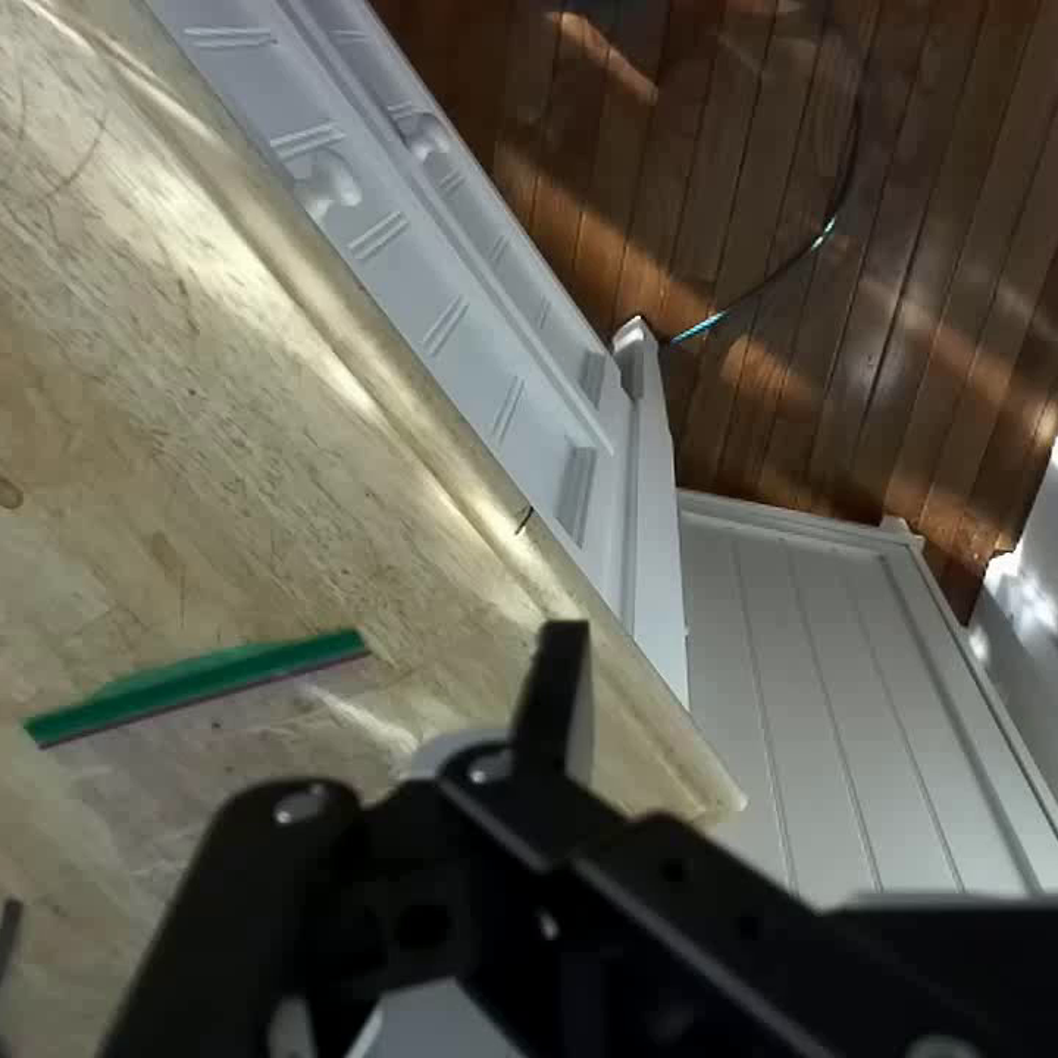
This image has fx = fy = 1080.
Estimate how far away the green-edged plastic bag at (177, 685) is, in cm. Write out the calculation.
True span ≈ 16.9 cm
Edges: (24, 729), (360, 633)
Apparent span = √((360 - 24)² + (729 - 633)²) = 349 px
Distance from the camera = focal length × true span / apparent span = 1080 × 16.9 / 349 = 52.3 cm
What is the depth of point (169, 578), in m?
0.475
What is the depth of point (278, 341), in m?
0.433
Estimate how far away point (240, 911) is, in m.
0.094
